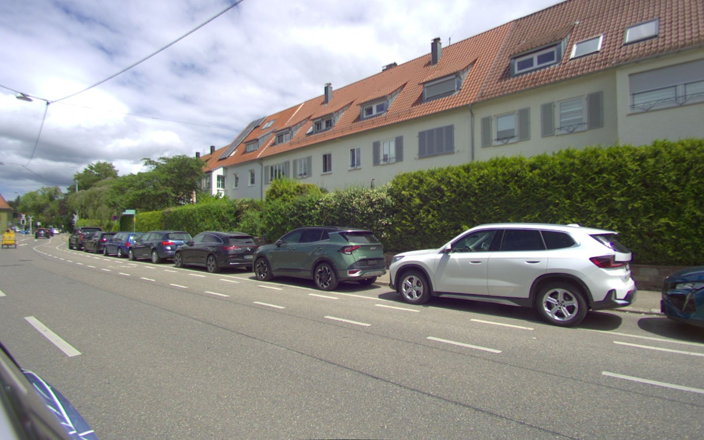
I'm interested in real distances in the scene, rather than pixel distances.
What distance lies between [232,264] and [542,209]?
381 inches

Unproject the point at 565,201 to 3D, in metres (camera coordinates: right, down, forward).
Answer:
(5.47, -0.42, 9.12)

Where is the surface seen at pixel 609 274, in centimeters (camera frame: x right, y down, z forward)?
(393, 81, 547)

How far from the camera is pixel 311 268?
956cm

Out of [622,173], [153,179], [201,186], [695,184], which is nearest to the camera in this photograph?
[695,184]

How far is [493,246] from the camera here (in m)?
6.51

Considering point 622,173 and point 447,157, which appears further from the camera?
point 447,157

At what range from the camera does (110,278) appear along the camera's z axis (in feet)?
36.7

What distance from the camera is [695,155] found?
7.73m

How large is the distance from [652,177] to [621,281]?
13.7 ft

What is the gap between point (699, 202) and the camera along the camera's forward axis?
25.2ft

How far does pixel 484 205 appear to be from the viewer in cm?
1048

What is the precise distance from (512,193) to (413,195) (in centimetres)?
311

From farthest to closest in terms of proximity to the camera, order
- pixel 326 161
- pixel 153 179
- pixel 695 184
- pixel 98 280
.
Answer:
pixel 153 179, pixel 326 161, pixel 98 280, pixel 695 184

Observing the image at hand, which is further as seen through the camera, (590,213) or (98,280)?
(98,280)

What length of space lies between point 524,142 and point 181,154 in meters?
26.9

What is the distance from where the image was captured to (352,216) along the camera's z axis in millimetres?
13244

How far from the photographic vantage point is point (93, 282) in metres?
10.1

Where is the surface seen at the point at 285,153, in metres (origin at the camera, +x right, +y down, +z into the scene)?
(-5.09, -5.31, 30.45)

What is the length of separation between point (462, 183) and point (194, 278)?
28.3 ft

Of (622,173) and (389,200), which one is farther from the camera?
(389,200)

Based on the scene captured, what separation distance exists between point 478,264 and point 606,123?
42.2ft

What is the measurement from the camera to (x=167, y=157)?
32.8 metres
